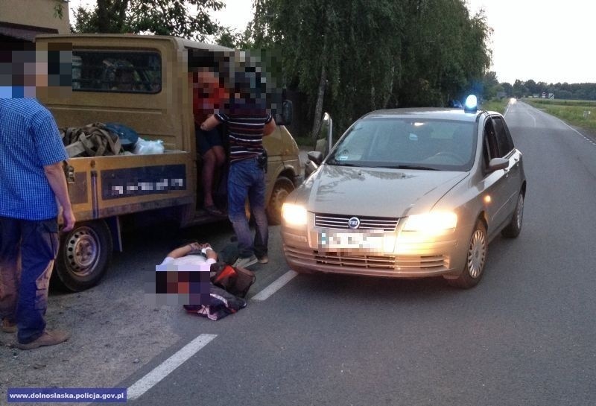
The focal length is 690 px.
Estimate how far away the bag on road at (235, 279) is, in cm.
581.6
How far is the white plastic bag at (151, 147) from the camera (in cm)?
681.2
